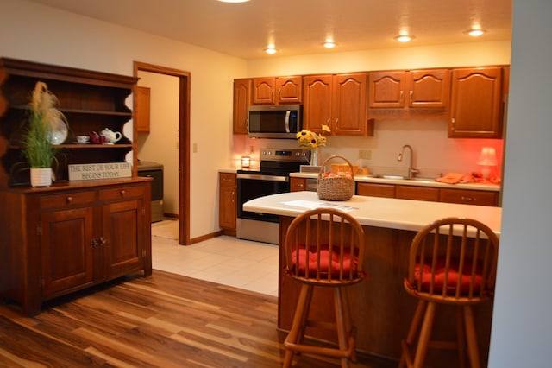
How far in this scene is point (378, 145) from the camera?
17.1ft

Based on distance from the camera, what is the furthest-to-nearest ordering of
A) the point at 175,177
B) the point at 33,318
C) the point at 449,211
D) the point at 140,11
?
the point at 175,177, the point at 140,11, the point at 33,318, the point at 449,211

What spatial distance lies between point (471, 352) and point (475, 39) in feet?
11.6

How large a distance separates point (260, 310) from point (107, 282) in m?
1.48

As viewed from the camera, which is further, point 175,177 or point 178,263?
point 175,177

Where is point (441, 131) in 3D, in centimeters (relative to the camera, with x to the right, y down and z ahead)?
(182, -58, 486)

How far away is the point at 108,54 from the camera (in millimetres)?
4148

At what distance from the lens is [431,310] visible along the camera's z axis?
6.71 feet

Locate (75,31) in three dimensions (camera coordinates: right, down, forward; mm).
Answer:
(-1747, -1326, 3838)

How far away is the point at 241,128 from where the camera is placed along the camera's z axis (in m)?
5.82

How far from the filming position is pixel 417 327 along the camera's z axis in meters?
2.27

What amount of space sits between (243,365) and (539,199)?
186cm

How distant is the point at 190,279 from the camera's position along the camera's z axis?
13.2ft

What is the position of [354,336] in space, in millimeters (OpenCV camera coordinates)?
(434, 847, 2451)

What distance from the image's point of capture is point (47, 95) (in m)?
3.25

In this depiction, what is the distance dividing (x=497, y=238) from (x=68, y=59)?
357 cm

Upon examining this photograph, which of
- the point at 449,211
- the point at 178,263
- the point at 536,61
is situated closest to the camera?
the point at 536,61

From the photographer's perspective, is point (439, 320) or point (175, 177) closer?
point (439, 320)

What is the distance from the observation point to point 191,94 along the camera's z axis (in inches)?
204

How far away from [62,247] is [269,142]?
3.22 meters

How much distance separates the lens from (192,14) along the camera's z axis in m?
3.80

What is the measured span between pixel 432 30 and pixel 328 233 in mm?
2527

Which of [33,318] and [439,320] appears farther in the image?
[33,318]
